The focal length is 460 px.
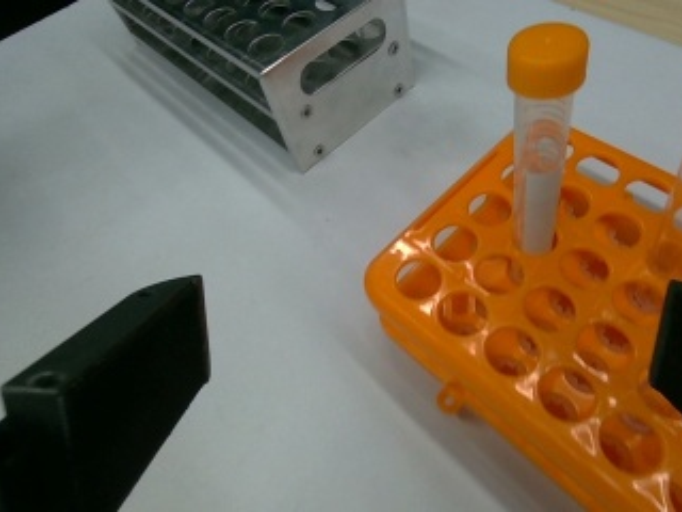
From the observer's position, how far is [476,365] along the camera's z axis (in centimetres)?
15.8

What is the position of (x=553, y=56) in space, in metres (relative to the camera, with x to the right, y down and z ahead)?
(0.054, -0.051, 0.114)

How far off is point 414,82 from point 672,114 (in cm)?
16.0

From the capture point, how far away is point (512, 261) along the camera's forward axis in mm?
177

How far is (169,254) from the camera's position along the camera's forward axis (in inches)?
11.12

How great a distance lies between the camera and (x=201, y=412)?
0.740ft

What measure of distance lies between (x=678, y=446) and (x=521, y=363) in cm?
5.2

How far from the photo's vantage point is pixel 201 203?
299mm

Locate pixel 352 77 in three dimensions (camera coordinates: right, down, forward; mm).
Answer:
(7, -105, 274)

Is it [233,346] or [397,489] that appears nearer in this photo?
[397,489]

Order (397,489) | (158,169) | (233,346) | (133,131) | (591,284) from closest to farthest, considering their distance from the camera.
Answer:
1. (591,284)
2. (397,489)
3. (233,346)
4. (158,169)
5. (133,131)

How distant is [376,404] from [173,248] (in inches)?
6.12

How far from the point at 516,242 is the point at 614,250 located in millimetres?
37

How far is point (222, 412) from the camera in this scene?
223mm

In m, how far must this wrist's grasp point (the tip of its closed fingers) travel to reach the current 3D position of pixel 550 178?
0.069

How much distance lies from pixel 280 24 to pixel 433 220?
14.4cm

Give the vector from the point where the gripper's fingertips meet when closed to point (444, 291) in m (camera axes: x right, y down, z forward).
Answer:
(0.021, 0.005, 0.065)

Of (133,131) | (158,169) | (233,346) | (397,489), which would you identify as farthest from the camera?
(133,131)

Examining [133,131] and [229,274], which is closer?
[229,274]

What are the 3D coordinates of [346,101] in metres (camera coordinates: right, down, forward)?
(0.004, -0.094, 0.281)

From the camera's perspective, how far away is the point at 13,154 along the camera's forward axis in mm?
368

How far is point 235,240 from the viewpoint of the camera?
0.909ft

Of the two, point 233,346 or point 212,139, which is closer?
point 233,346

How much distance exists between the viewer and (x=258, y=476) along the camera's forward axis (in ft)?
0.669

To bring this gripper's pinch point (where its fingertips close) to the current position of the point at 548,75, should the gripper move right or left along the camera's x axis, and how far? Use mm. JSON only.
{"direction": "right", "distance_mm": 35}

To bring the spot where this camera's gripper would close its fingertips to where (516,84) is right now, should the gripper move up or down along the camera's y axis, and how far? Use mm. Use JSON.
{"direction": "up", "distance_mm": 55}

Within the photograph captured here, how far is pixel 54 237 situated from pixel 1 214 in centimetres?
5.6
